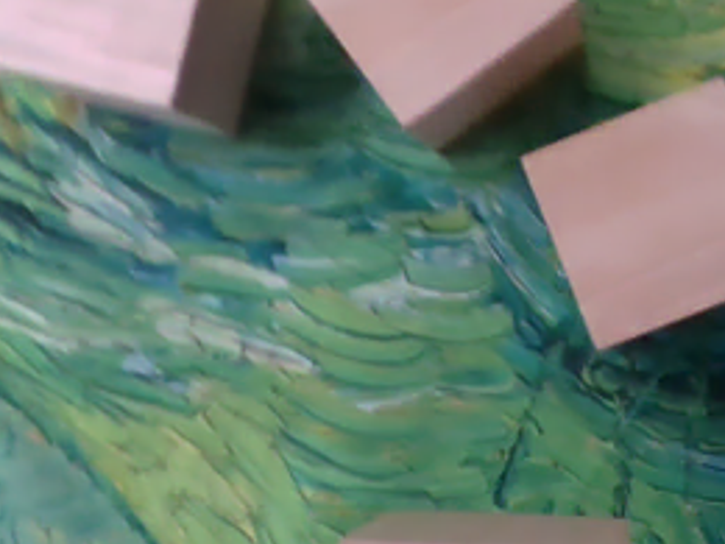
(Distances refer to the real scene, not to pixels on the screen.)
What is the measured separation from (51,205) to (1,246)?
2.2cm

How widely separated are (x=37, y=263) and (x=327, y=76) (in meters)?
0.115

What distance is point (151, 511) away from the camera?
0.423 metres

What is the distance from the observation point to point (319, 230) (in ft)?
1.363

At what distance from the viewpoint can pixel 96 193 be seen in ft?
1.414

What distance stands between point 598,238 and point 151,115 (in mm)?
158

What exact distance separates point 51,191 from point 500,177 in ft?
0.491

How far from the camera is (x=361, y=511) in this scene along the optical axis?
0.408 meters

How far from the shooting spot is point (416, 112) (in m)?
0.352

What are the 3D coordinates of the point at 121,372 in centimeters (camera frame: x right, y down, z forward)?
(-7.9, 3.3, 42.7)

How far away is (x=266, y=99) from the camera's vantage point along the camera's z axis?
42.1 centimetres

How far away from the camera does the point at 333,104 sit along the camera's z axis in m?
0.417

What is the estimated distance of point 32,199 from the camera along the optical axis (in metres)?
0.435

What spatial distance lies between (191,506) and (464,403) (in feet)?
0.317

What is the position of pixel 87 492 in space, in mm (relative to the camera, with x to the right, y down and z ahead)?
(-90, 73, 428)

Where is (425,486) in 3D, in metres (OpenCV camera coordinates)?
(0.020, 0.070, 0.406)

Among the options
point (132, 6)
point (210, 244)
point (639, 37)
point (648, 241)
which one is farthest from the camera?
point (210, 244)

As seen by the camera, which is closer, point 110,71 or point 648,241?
point 648,241

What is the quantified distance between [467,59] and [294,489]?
0.504 feet

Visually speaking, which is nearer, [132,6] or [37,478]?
[132,6]

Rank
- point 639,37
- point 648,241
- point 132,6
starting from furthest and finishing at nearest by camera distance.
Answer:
1. point 639,37
2. point 132,6
3. point 648,241

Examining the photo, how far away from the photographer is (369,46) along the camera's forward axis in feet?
1.165

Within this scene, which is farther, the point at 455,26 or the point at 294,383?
the point at 294,383
